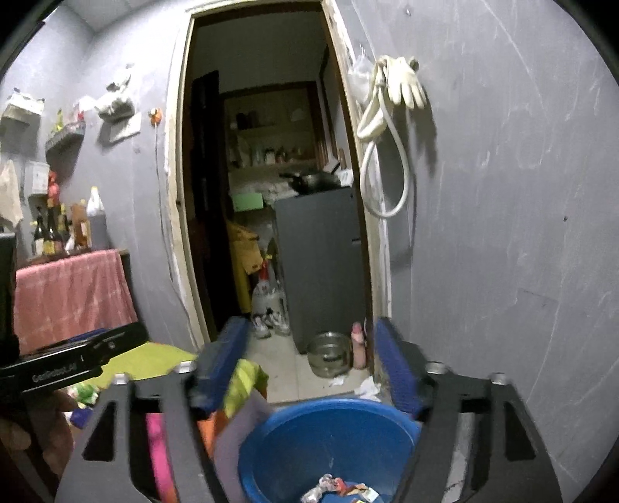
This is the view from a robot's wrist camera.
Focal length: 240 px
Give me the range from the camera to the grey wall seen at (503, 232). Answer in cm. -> It's about 36.7 cm away.
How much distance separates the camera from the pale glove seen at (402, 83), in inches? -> Around 18.9 in.
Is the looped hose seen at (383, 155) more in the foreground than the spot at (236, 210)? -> Yes
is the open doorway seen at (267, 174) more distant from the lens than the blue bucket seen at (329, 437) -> Yes
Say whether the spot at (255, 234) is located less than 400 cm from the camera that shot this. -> Yes
